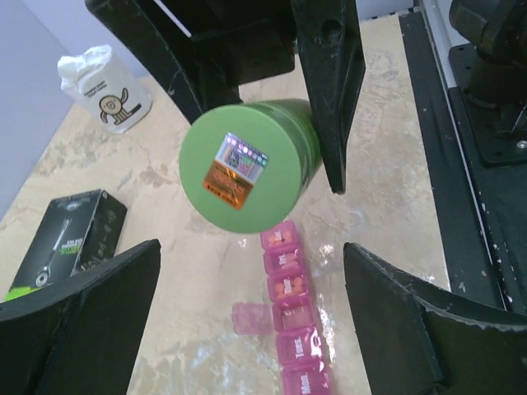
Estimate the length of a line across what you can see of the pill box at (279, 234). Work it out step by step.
Actual span ≈ 4.1 cm
Edge pixels: (260, 239), (296, 231)
Apparent span = √((296 − 260)² + (239 − 231)²) = 37 px
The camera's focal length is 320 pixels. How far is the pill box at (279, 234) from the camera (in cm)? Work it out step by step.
Distance from the camera = focal length × actual span ÷ apparent span = 320 × 4.1 ÷ 37 = 35.5 cm
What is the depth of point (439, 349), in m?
0.068
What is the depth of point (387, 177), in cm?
36.9
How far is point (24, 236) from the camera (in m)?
0.527
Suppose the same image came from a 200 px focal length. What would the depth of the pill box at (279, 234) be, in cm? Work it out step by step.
Distance from the camera = focal length × actual span ÷ apparent span = 200 × 4.1 ÷ 37 = 22.2 cm
